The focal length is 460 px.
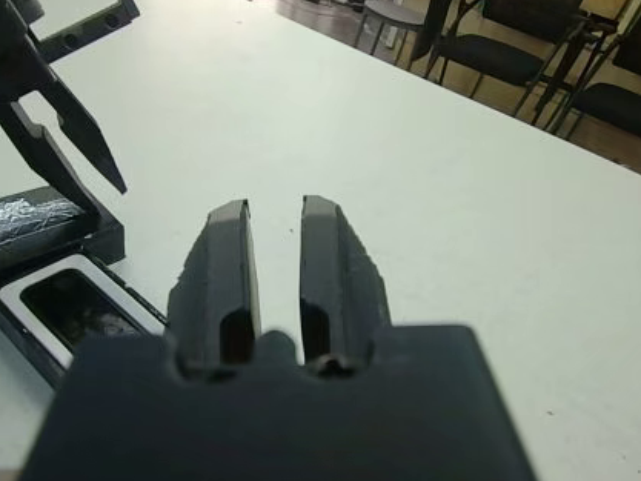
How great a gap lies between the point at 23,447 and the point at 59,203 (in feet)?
0.442

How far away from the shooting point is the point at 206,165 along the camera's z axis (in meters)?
0.367

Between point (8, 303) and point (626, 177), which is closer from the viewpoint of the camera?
point (8, 303)

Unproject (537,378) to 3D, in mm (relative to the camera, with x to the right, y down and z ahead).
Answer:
(126, 81, 279)

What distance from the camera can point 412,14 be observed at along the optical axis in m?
2.895

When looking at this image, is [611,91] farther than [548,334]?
Yes

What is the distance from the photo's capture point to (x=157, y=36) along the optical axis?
0.564m

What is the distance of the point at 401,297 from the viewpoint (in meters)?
0.304

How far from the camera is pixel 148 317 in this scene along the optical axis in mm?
215

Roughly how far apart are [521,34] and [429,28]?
2.052 feet

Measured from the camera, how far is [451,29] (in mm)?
2880

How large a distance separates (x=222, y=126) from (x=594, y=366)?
344mm

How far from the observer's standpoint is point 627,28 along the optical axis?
2.794 metres

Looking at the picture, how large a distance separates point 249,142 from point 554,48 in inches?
112.67

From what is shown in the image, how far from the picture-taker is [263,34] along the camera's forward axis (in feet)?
2.182

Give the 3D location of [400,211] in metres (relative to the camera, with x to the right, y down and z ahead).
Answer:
(0.066, -0.024, 0.382)

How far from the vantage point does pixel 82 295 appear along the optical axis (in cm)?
21.4

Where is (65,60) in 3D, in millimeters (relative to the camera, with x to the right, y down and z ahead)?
(-265, -187, 450)

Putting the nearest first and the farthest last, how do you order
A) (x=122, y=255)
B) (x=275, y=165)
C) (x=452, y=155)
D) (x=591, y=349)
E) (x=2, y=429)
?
1. (x=2, y=429)
2. (x=122, y=255)
3. (x=591, y=349)
4. (x=275, y=165)
5. (x=452, y=155)

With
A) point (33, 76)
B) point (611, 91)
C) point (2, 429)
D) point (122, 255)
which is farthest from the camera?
point (611, 91)

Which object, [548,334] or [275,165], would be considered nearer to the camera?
[548,334]

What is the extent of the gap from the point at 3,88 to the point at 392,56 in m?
3.423

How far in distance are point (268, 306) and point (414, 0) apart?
332.2cm
